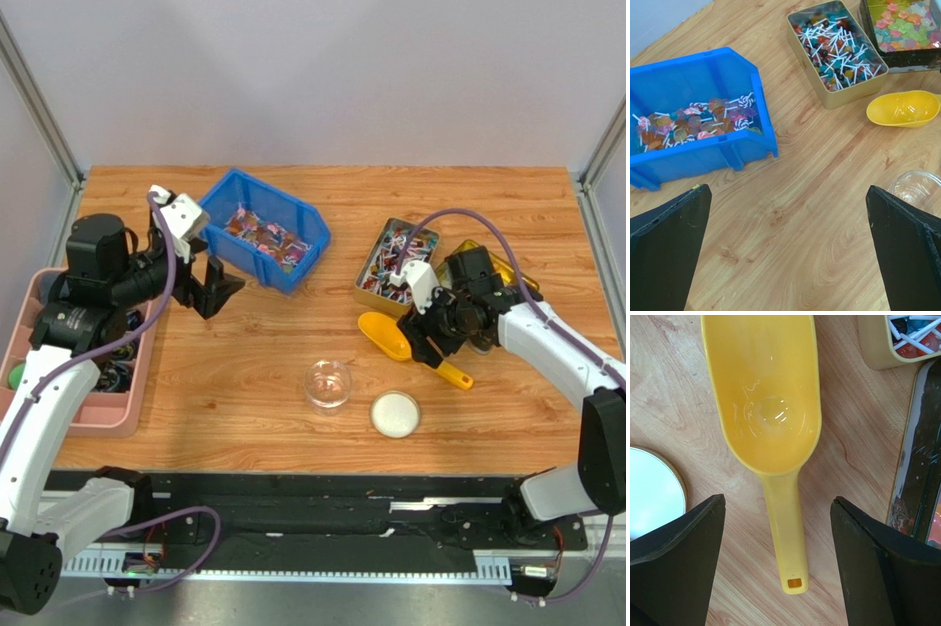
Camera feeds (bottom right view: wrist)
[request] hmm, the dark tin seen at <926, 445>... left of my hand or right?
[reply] right
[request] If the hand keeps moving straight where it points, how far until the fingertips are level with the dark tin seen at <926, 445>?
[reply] 1.6 in
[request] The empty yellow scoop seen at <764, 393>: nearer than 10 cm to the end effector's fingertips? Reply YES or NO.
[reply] YES
